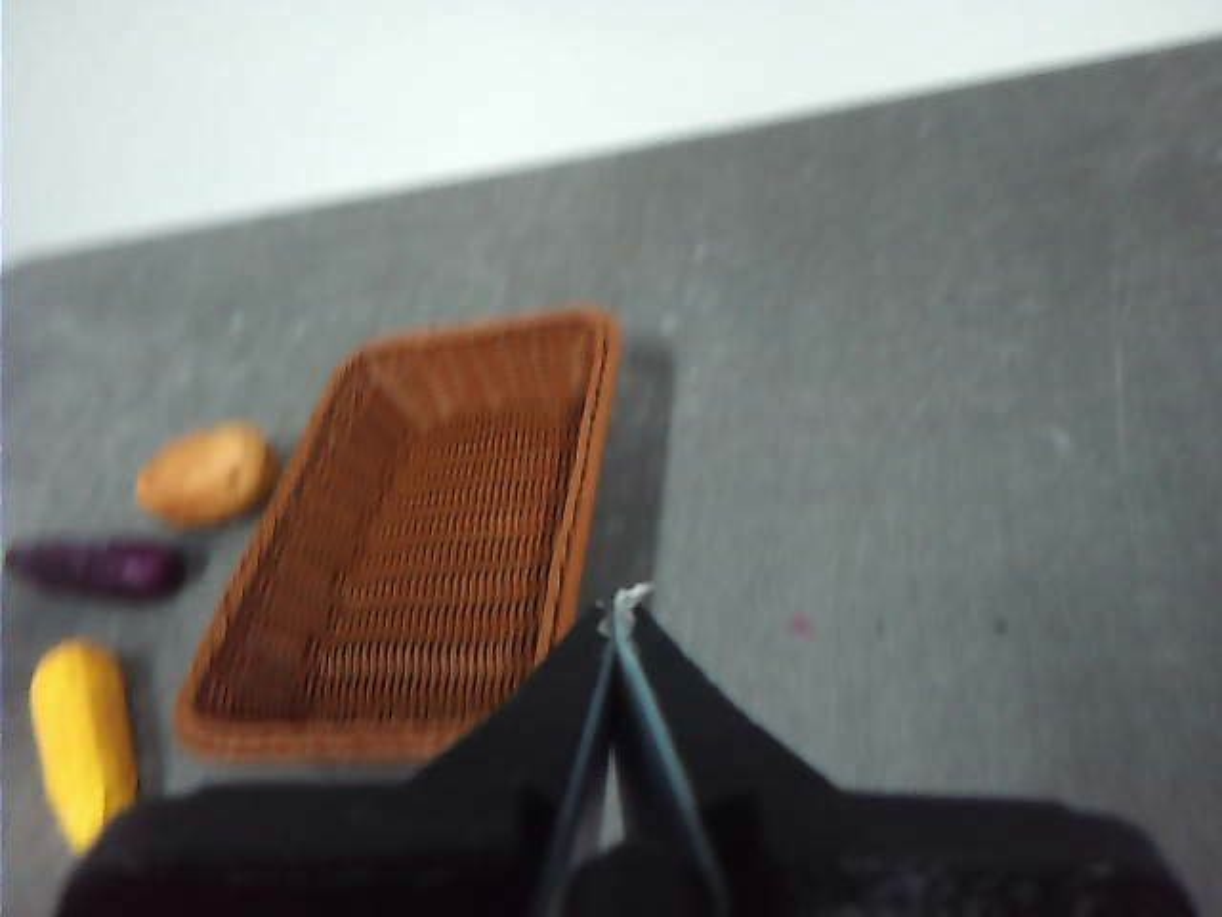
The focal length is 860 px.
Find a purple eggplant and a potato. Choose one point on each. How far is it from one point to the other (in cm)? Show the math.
Purple eggplant: at (125, 568), depth ≈ 52.4 cm
Potato: at (210, 476), depth ≈ 55.2 cm
Offset across the image ≈ 6.7 cm
Depth offset = 55.2 - 52.4 = 2.8 cm
Straight-line distance = √(offset across the image² + depth offset²) = √(6.7² + 2.8²) = 7.3 cm
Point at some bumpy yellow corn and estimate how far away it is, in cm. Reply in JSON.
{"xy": [79, 702], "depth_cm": 46.5}
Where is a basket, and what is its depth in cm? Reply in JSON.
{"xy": [405, 583], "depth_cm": 49.4}
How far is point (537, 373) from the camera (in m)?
0.55
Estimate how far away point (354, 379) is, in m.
0.54
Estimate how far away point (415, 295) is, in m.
0.70
